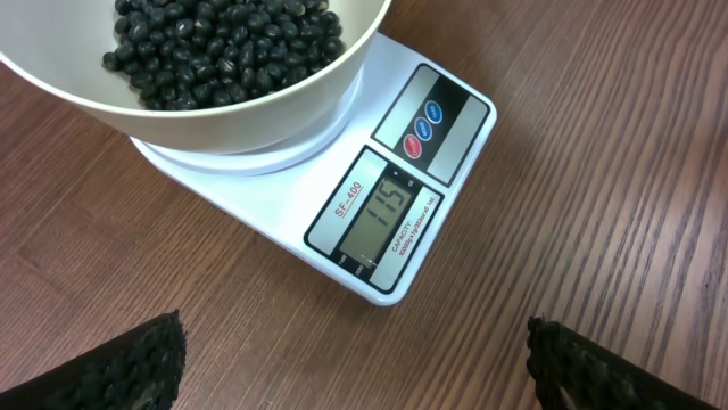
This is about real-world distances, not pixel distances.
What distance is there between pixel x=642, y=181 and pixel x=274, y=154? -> 248 mm
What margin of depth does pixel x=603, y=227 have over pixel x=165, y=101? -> 53 mm
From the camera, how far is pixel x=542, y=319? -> 215 mm
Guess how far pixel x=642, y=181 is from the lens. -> 254 mm
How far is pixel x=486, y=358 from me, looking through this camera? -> 208 mm
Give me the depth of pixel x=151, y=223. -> 215 mm
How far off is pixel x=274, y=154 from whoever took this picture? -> 199 mm
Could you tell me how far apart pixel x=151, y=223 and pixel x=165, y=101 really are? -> 73 mm
